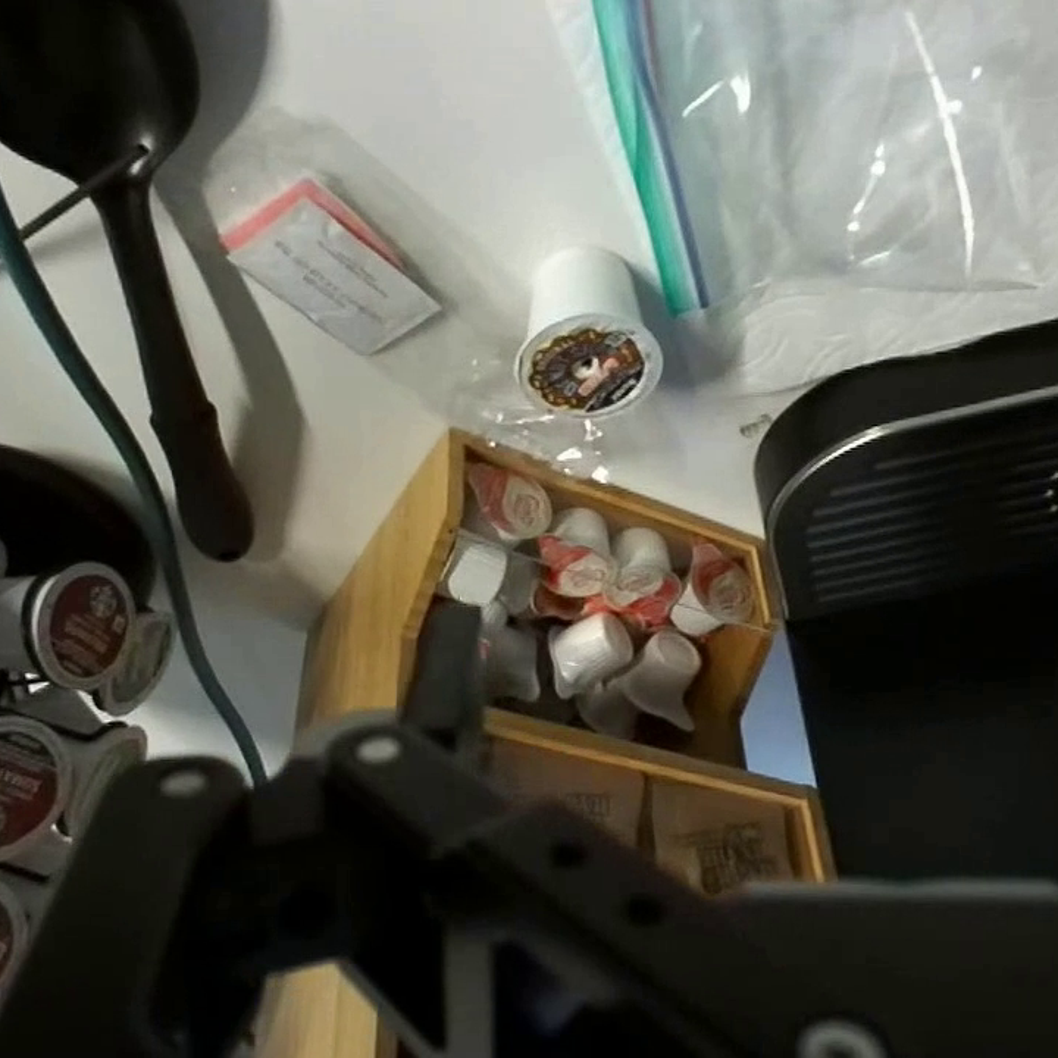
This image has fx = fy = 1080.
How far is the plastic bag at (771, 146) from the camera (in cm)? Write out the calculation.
Physical span ≈ 12.6 cm
Edges: (626, 158), (1011, 128)
Span in the image = √((1011 - 626)² + (158 - 128)²) = 386 px
Depth = focal length · physical span / span in the image = 1080 · 12.6 / 386 = 35.3 cm
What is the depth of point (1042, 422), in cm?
41.7
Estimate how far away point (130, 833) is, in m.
0.100
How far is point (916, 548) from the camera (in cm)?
47.3
